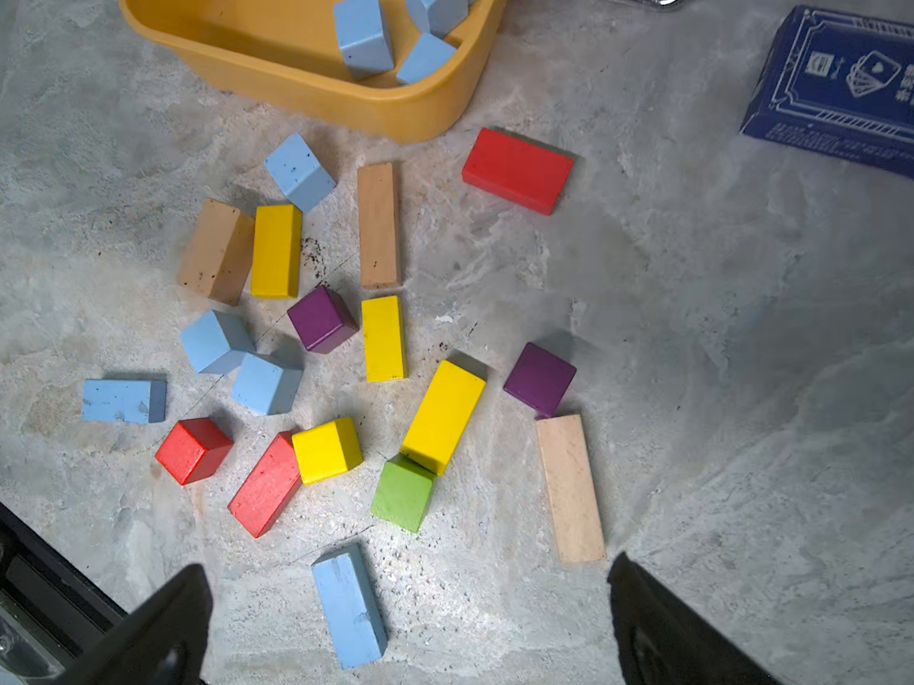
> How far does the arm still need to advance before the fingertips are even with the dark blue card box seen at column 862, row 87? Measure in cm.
18.0 centimeters.
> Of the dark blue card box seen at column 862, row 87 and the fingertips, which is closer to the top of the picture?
The dark blue card box seen at column 862, row 87.
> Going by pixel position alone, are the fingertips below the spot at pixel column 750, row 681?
No.
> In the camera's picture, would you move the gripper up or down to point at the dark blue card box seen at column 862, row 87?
Up.
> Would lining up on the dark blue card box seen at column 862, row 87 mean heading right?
Yes.
